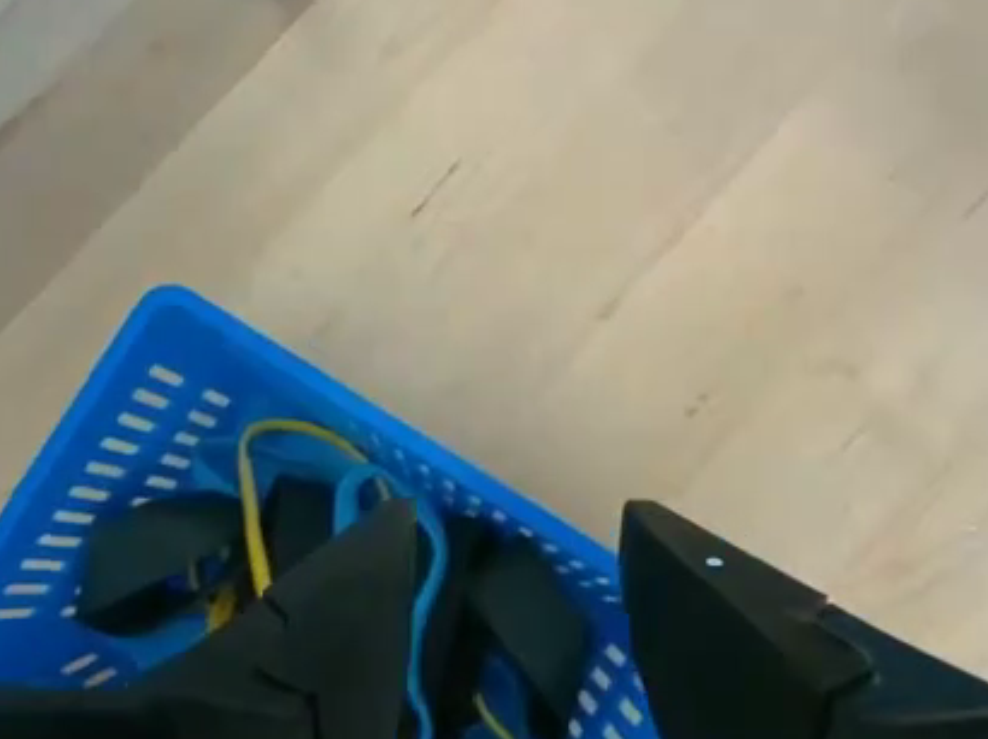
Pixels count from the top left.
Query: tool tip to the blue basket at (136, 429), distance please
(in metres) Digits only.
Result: 0.127
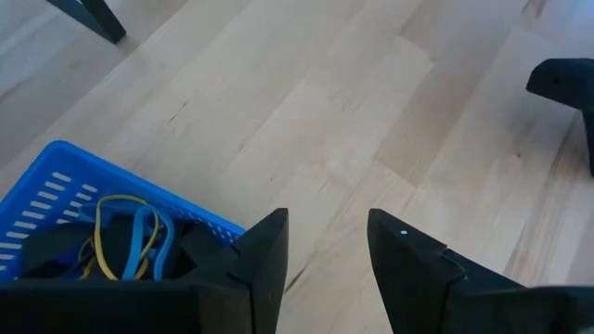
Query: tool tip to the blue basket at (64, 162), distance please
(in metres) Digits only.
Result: 0.187
